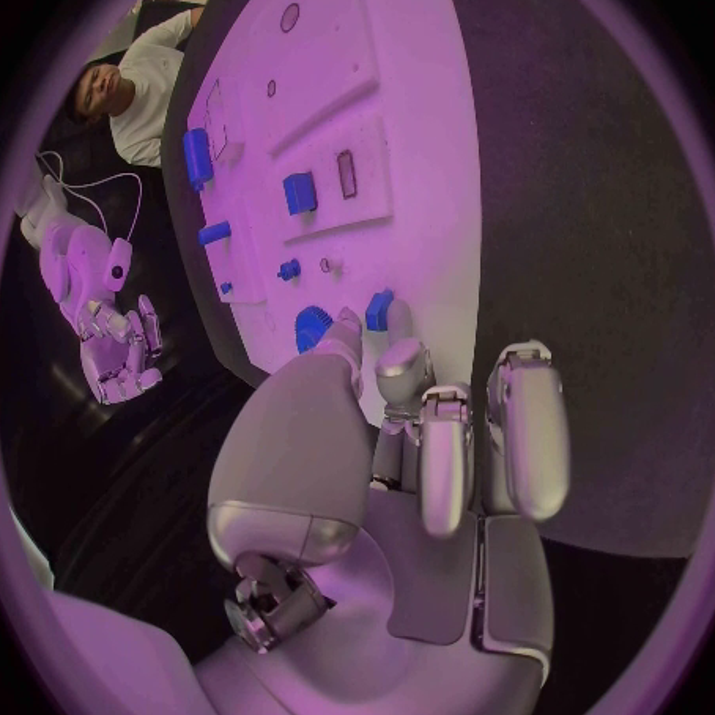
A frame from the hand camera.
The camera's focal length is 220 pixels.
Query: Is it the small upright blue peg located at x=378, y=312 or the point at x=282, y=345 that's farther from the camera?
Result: point at x=282, y=345
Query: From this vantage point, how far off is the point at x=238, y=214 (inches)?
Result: 8.1
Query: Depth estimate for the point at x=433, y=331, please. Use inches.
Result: 5.6
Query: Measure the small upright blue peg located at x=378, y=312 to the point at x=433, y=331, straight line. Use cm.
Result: 4.0
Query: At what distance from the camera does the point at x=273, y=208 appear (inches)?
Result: 6.9
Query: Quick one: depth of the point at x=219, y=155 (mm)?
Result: 161
